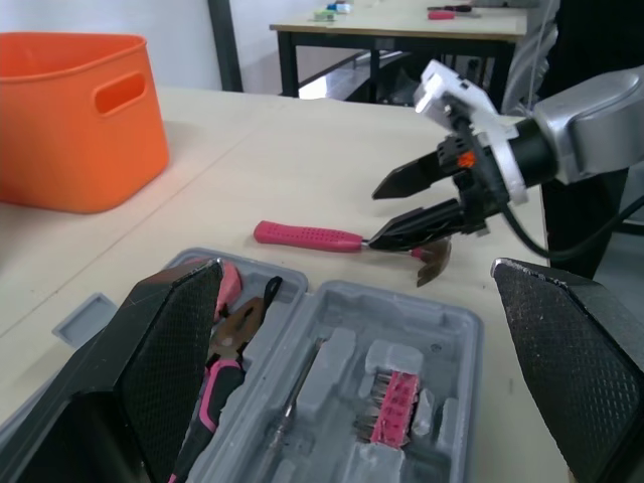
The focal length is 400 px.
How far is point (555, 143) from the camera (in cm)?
26.2
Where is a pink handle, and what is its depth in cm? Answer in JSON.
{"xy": [316, 238], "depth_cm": 36.4}
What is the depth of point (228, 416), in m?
0.224
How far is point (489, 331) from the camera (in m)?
0.286
